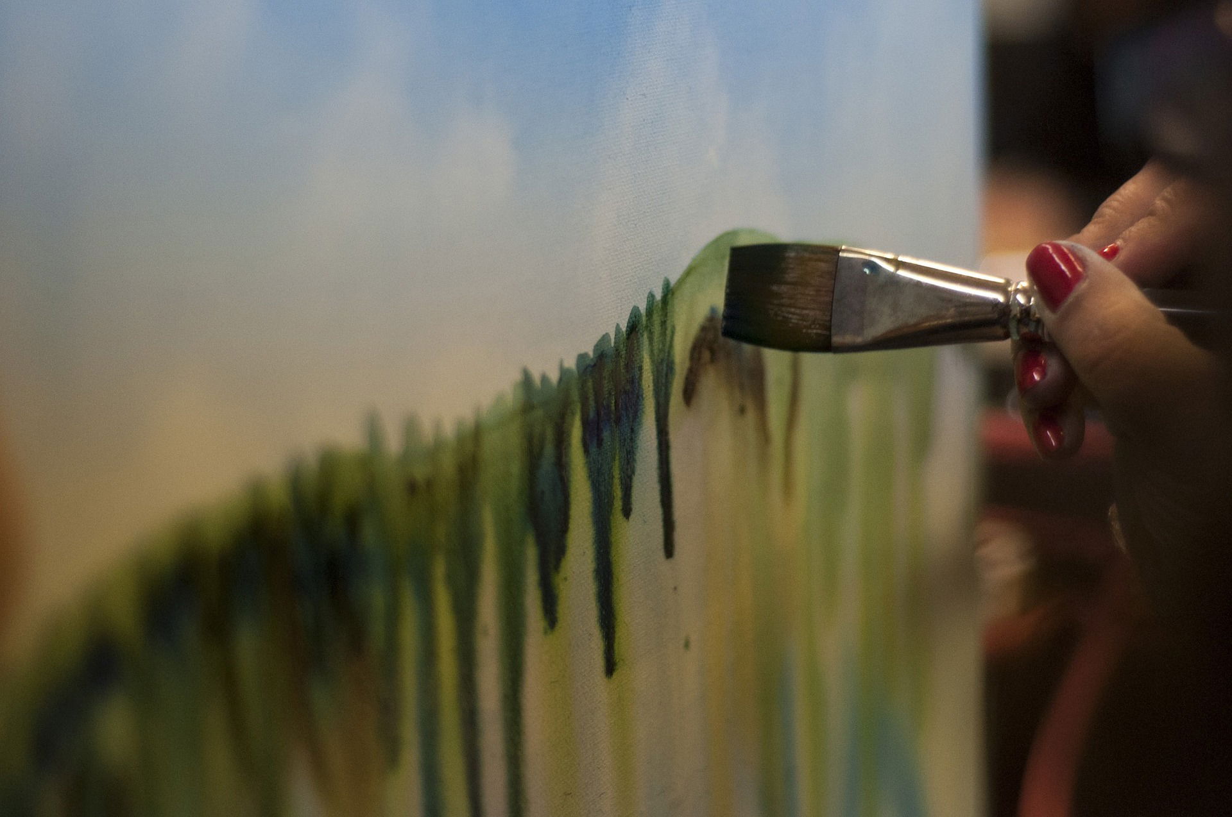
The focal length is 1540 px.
### How long would a straight line from the paintbrush at x=886, y=303 to the metal ferrule at x=922, y=304 be? I need it in cm. Just the number.
0.8

### How long would a straight line from the spot at x=752, y=456 to the paintbrush bristles at x=781, y=295 be? I need it in cm. Just the number.
4.1

### How long would a straight line from the spot at x=88, y=208 to the spot at x=474, y=505 be? I need it in cm. Just the number.
8.9

